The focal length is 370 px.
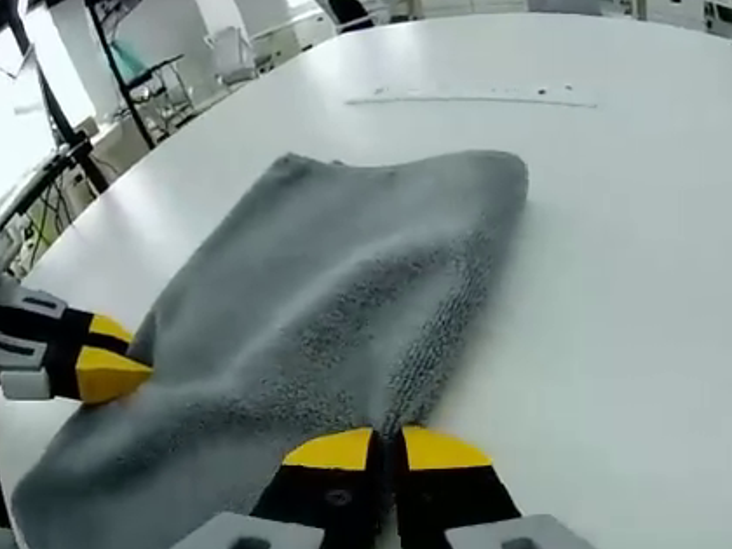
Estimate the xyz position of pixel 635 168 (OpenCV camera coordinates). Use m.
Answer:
(0.190, -0.074, 0.201)

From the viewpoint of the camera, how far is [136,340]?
187mm

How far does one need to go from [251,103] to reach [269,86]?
99mm

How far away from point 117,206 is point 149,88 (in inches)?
82.68

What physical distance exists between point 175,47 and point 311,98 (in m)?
4.583

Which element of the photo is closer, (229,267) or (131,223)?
(229,267)

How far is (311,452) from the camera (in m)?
0.092

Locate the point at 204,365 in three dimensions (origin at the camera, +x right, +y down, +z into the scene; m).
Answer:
(-0.081, 0.046, 0.168)

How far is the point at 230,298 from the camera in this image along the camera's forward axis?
19.4 centimetres

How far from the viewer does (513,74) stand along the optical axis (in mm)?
369

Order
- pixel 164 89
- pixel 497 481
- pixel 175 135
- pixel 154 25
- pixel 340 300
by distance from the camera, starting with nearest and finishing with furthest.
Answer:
pixel 497 481, pixel 340 300, pixel 175 135, pixel 164 89, pixel 154 25

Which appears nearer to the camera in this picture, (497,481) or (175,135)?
(497,481)

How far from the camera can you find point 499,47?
0.462m

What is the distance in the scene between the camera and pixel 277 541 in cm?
5.6

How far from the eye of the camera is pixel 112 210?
18.24 inches

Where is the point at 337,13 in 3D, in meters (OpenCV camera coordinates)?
(-0.209, -1.749, 2.006)

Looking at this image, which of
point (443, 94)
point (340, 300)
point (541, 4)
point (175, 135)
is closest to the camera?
point (340, 300)

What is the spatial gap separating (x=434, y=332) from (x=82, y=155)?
927 millimetres

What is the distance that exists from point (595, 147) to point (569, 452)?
0.225 meters

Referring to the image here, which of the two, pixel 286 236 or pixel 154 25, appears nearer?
pixel 286 236

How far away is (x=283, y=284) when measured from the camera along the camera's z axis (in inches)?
7.45

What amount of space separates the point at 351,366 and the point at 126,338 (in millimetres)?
155

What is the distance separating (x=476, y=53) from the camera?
1.512 ft
